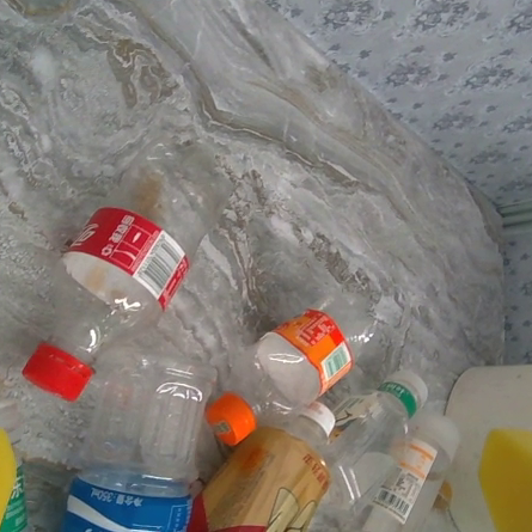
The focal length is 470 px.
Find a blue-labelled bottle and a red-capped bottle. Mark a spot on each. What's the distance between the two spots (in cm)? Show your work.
Blue-labelled bottle: pixel (126, 517), depth ≈ 22.0 cm
Red-capped bottle: pixel (108, 285), depth ≈ 23.6 cm
Gap across the image ≈ 11.0 cm
Depth gap = 23.6 - 22.0 = 1.6 cm
Total distance = √(gap across the image² + depth gap²) = √(11.0² + 1.6²) = 11.1 cm
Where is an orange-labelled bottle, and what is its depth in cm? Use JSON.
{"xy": [304, 350], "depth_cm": 33.0}
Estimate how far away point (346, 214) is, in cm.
47.1
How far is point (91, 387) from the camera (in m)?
0.277
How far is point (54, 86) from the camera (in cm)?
27.8
